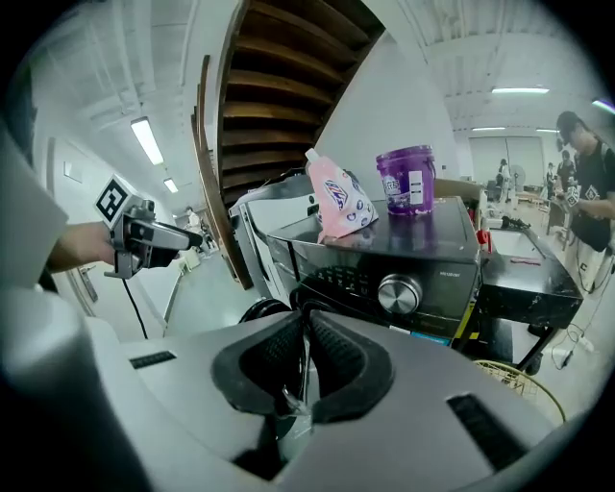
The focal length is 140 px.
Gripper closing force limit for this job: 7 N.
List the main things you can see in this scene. pouch, bucket, washing machine, staircase, people, grippers, ceiling lights
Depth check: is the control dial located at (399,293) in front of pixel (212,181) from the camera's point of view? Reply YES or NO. YES.
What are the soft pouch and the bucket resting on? the top of a washing machine
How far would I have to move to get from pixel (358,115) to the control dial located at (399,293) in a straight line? 1.77 m.
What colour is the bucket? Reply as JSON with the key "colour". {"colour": "purple"}
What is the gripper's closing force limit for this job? 7 N
